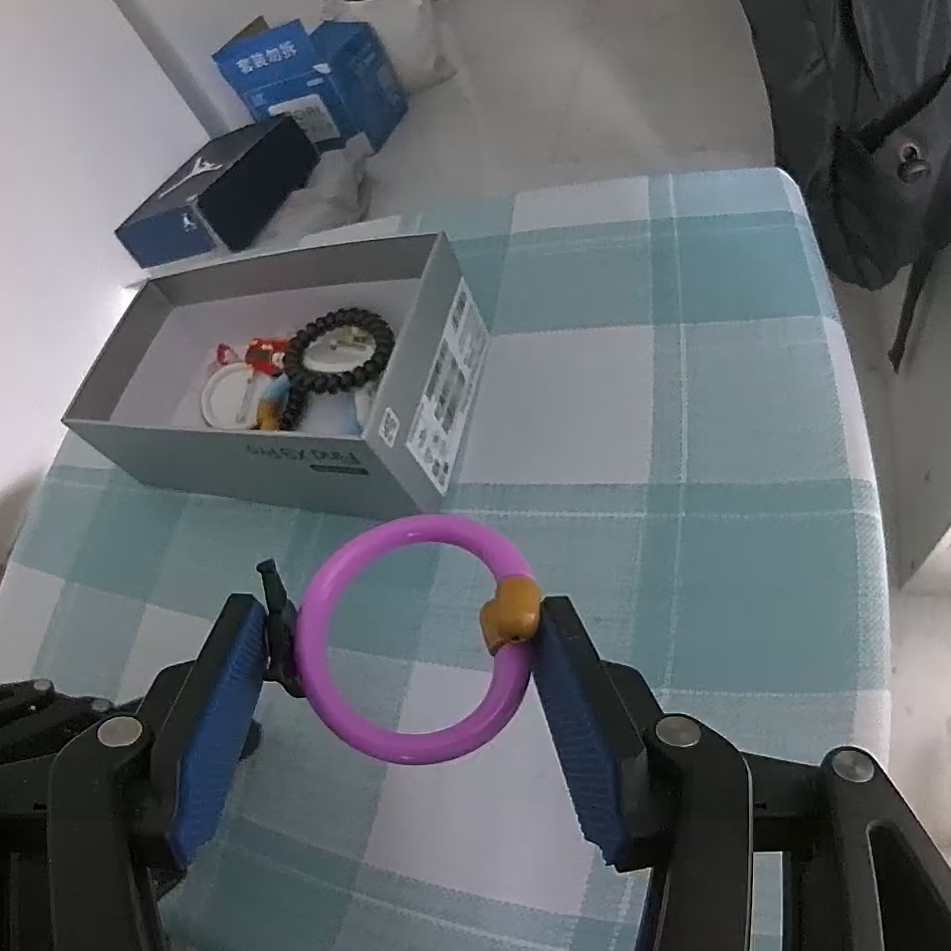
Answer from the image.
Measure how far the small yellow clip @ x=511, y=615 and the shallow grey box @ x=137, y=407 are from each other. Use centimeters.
26.8 centimeters
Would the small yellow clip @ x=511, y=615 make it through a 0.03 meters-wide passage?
yes
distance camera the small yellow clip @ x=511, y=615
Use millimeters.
110 millimeters
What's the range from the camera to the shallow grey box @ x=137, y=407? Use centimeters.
31.5 centimeters
